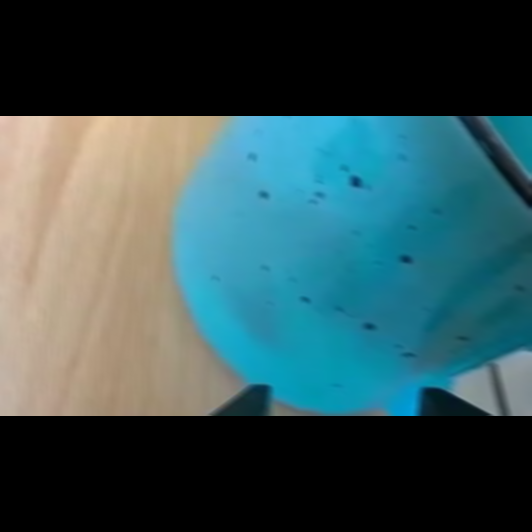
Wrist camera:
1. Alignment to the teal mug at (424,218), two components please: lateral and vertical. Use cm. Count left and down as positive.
(-1.3, -4.1)
